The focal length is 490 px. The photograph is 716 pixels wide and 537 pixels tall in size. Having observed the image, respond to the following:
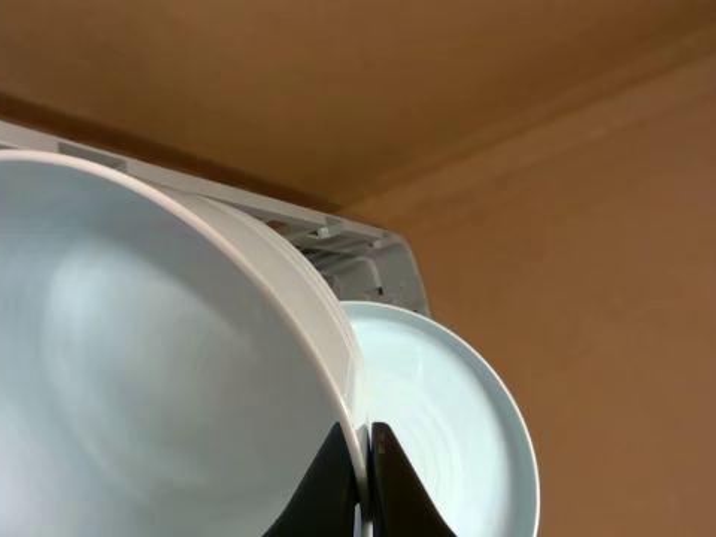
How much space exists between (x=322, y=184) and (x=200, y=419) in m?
0.342

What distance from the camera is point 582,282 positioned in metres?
0.416

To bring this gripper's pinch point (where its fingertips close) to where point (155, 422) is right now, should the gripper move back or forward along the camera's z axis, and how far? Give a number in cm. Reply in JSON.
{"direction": "forward", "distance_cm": 4.4}

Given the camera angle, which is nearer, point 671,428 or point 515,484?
point 515,484

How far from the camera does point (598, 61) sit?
14.65 inches

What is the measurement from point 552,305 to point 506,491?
220mm

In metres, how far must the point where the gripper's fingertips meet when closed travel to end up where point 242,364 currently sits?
0.049

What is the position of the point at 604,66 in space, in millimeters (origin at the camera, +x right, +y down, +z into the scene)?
(195, -160, 379)

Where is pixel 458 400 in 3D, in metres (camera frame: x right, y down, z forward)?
(0.054, 0.071, 0.259)

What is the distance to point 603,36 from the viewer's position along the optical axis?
1.123 feet

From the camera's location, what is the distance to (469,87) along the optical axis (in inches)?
14.19

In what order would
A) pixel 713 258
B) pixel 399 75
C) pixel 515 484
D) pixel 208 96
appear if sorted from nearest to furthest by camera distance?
1. pixel 515 484
2. pixel 208 96
3. pixel 399 75
4. pixel 713 258

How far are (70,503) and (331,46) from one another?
0.248 m

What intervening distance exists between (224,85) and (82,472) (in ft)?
0.719

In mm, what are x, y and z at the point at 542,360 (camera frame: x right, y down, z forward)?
(164, 81, 428)

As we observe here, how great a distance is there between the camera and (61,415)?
0.132m

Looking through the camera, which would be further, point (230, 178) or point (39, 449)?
point (230, 178)

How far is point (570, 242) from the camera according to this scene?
0.422 metres

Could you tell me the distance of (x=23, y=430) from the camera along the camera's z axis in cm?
12.8

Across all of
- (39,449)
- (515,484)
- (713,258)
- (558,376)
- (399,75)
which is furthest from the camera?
(558,376)

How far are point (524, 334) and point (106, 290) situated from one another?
380 millimetres

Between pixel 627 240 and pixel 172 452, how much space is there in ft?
1.279

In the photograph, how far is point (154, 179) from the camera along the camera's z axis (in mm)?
223

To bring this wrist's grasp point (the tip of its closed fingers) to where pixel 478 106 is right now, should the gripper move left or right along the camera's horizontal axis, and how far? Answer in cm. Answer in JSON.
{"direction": "right", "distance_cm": 9.7}

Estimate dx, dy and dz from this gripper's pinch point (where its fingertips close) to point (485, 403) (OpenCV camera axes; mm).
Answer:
(67, 37, 160)

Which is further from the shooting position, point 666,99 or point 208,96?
point 666,99

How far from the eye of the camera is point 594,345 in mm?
408
